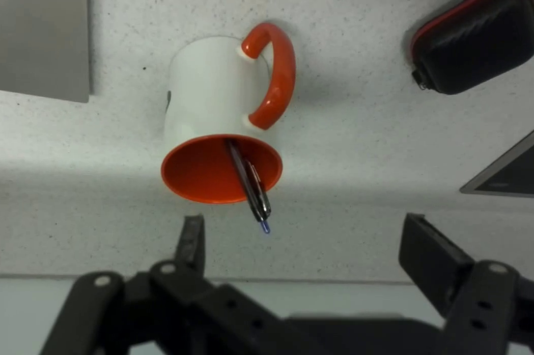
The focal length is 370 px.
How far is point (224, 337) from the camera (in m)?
0.08
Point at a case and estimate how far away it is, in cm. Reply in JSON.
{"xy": [477, 48], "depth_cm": 25.4}
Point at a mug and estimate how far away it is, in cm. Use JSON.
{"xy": [207, 91], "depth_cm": 24.1}
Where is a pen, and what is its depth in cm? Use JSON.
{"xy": [249, 187], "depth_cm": 26.9}
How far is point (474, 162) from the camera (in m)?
0.42
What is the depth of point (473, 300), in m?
0.09
